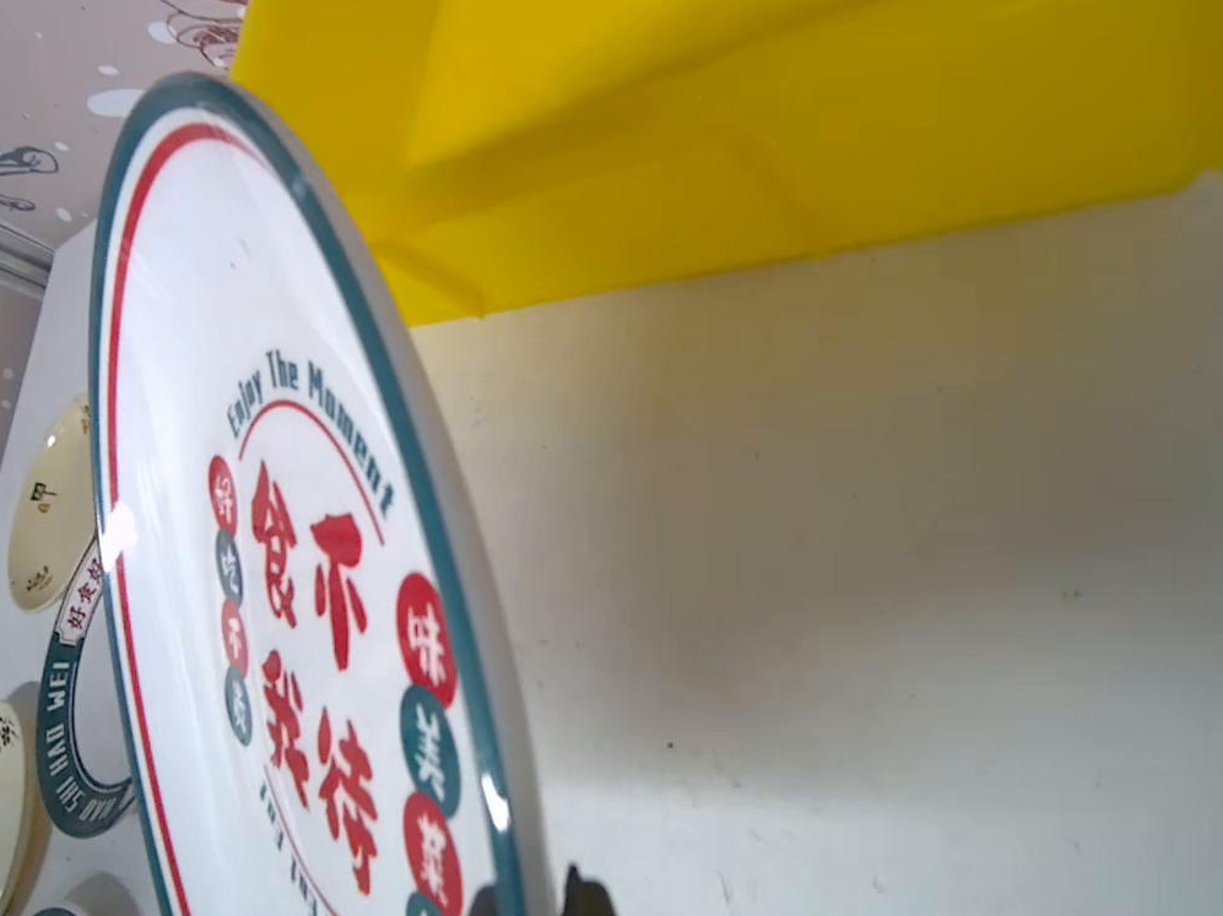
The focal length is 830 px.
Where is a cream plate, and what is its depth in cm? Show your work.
Pixel: (49, 542)
Opposite edges: (39, 609), (73, 400)
Span in pixels = √((73 − 39)² + (609 − 400)²) = 212 px
True span ≈ 14.6 cm
Depth = focal length × true span ÷ span in pixels = 830 × 14.6 ÷ 212 = 57.2 cm
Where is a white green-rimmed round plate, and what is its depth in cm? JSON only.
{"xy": [319, 690], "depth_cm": 15.9}
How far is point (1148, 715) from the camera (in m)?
0.19
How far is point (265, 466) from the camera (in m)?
0.17
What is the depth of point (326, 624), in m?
0.15
